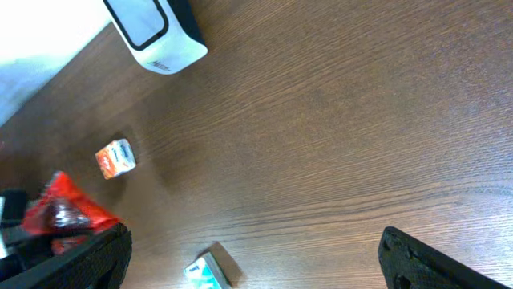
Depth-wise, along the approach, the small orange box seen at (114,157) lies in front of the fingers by 33.7 cm.
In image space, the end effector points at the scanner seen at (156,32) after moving up.
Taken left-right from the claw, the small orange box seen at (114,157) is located 25.3 cm to the left.
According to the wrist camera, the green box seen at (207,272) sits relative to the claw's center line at 28.0 cm down.
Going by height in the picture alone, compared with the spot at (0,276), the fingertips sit higher.
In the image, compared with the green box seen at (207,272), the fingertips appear higher.
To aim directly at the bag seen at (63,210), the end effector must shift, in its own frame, down.
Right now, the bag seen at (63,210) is 37.4 cm from the gripper tips.
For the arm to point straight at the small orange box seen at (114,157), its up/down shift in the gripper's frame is 14.3 cm down.
